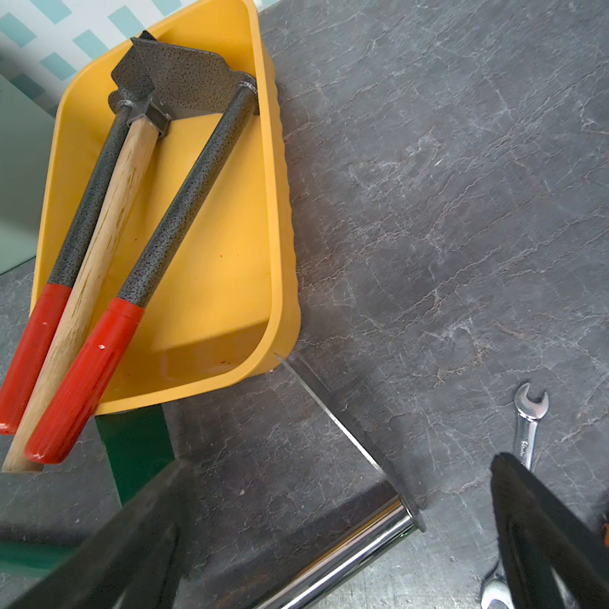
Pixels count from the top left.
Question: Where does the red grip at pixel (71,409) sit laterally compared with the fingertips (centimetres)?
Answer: left 18.4 cm

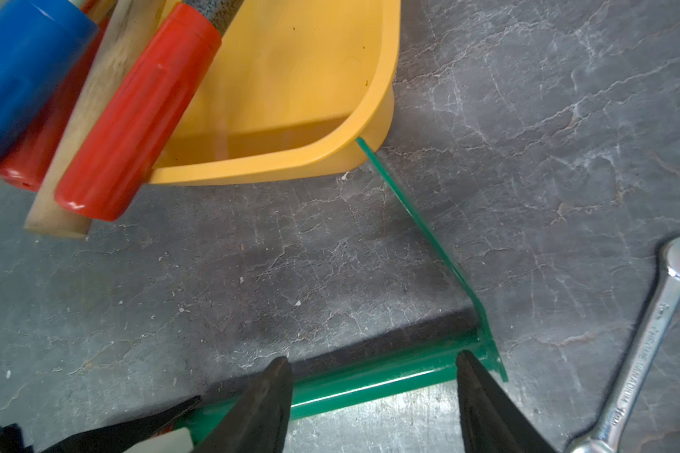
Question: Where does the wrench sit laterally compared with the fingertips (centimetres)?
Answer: right 12.1 cm

